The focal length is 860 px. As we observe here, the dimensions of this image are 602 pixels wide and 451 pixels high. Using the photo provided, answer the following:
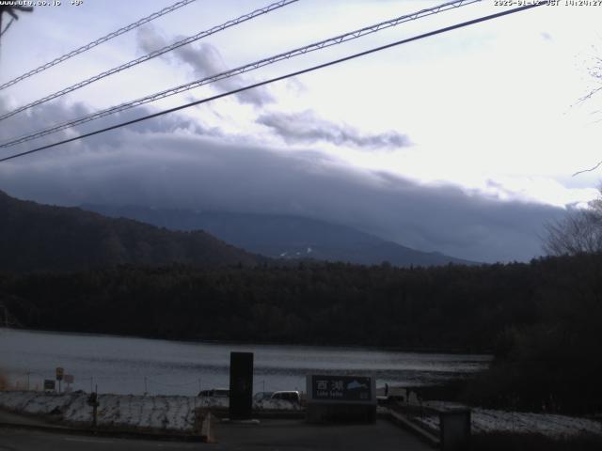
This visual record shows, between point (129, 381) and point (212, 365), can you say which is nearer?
point (129, 381)

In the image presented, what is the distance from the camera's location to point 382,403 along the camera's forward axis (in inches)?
1501

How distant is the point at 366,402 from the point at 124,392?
26.8 meters

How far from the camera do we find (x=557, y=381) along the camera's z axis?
46.5m

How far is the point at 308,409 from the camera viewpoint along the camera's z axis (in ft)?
90.4

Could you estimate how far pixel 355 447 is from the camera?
73.2 feet

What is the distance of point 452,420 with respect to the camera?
1984cm

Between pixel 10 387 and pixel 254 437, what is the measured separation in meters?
26.8

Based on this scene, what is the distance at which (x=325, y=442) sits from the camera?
2325cm

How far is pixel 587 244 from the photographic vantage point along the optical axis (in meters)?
59.0

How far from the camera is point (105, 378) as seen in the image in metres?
61.5

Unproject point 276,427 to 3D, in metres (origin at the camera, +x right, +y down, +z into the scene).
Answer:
(-0.76, 6.15, 26.11)

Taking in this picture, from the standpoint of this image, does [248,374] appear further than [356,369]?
No

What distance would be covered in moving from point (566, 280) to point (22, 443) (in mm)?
38446

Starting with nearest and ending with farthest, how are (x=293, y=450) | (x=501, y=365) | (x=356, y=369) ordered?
1. (x=293, y=450)
2. (x=501, y=365)
3. (x=356, y=369)

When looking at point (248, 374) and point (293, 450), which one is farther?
point (248, 374)

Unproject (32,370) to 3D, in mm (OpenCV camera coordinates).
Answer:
(-20722, 11214, 66438)

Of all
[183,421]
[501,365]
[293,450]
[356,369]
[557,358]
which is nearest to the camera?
[293,450]

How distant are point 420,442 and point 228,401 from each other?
991 cm

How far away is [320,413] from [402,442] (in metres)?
4.34

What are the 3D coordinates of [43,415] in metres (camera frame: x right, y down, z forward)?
(-7.73, 5.72, 25.88)

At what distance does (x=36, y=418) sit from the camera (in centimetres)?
2547

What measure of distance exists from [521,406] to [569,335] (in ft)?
15.5
